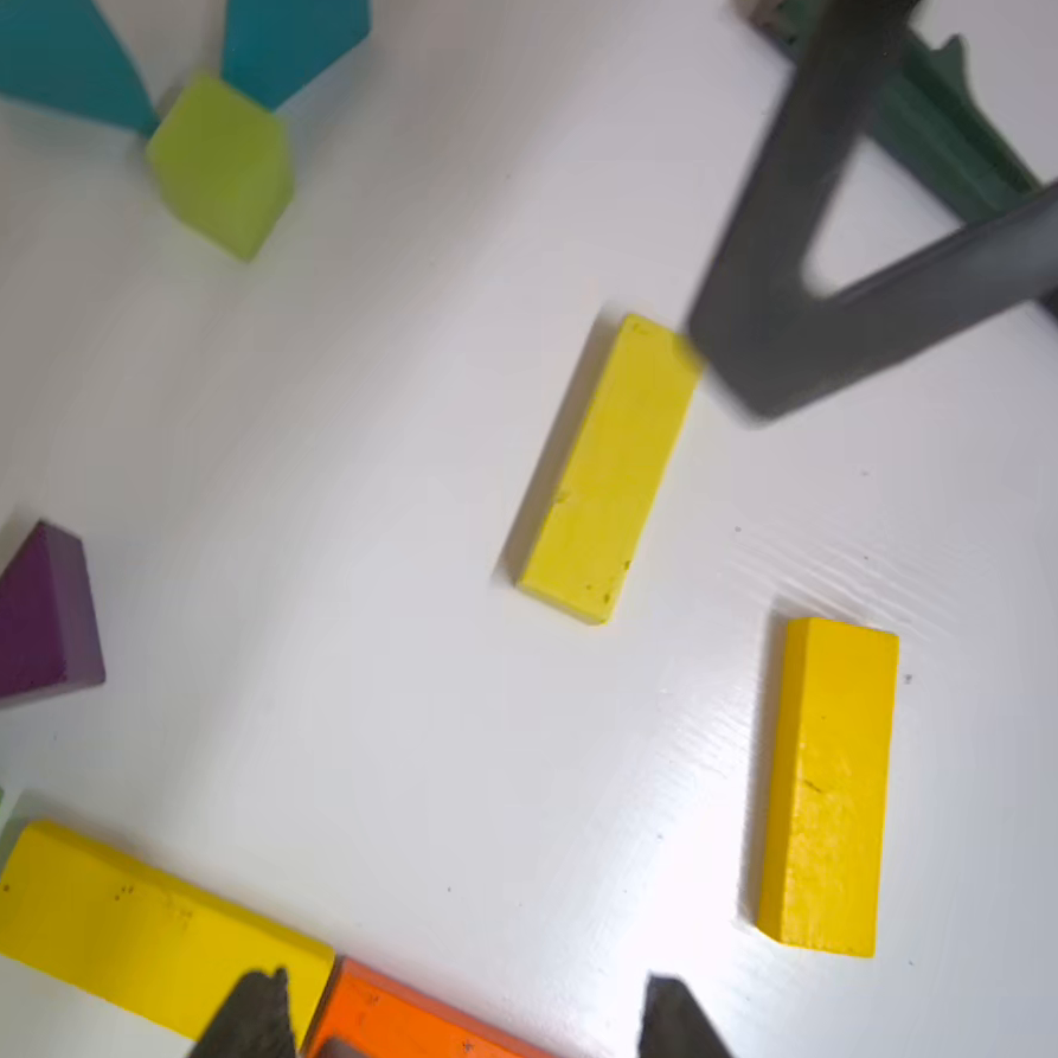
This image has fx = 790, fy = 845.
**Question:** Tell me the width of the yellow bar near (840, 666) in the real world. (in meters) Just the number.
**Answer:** 0.033

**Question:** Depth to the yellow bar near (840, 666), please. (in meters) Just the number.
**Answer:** 0.240

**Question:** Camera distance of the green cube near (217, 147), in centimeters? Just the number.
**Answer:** 22.9

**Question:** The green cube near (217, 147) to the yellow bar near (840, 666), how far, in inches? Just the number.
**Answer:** 9.2

